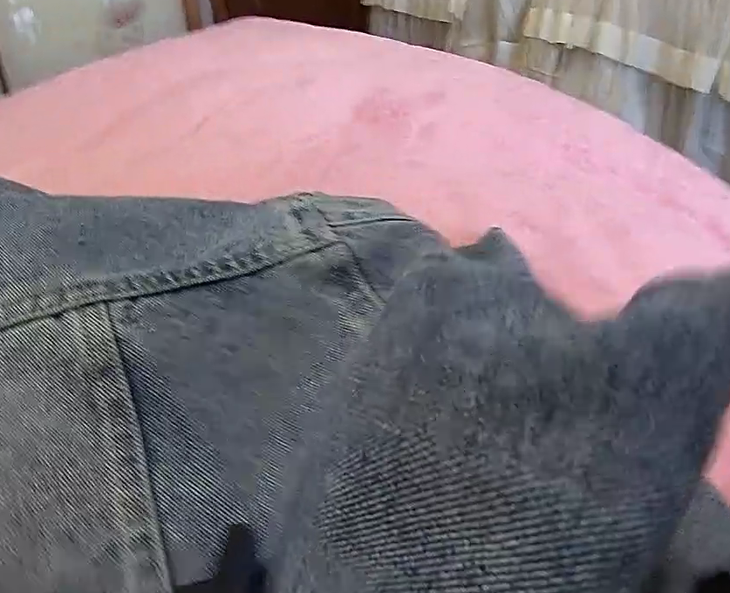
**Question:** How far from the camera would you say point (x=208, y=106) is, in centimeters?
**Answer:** Around 54.9 centimeters

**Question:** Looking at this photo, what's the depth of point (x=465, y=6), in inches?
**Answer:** Around 48.1 inches

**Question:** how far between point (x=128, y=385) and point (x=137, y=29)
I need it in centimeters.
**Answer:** Around 198.5 centimeters

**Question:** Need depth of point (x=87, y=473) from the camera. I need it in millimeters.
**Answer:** Around 123 millimeters

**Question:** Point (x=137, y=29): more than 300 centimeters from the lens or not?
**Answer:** No

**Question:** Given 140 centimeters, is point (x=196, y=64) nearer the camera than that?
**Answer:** Yes

